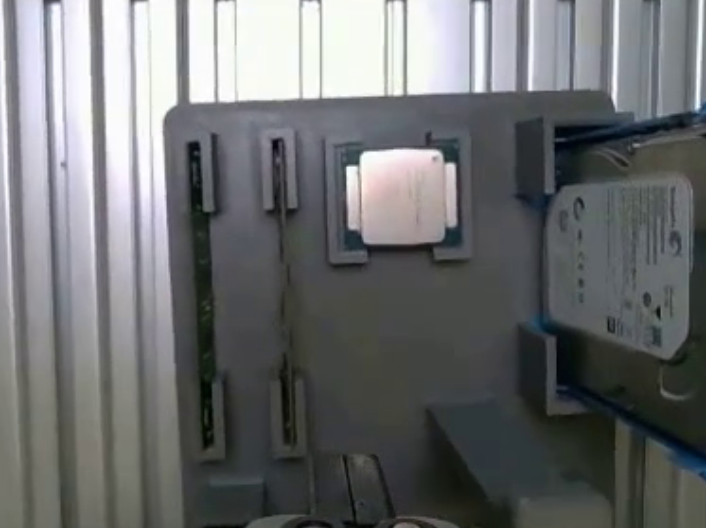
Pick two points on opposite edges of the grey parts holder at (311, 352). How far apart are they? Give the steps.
Real size: about 17.0 cm
Edges: (174, 317), (538, 306)
Apparent size = sqrt((538 - 174)^2 + (317 - 306)^2) = 364 px
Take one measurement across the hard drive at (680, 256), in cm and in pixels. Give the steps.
Real size: about 10.3 cm
Edges: (680, 116), (680, 443)
Apparent size = 443 - 116 = 327 px
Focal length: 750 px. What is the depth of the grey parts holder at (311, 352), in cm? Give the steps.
Distance = focal length * real size / apparent size = 750 * 17.0 / 364 = 35.0 cm
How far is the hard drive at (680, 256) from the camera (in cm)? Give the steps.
Distance = focal length * real size / apparent size = 750 * 10.3 / 327 = 23.6 cm
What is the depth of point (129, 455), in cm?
36.1
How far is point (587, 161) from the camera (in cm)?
29.1
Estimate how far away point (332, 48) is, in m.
0.34
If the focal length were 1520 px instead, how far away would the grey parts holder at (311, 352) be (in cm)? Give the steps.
Distance = focal length * real size / apparent size = 1520 * 17.0 / 364 = 71.0 cm
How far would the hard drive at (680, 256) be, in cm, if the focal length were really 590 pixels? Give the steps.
Distance = focal length * real size / apparent size = 590 * 10.3 / 327 = 18.6 cm
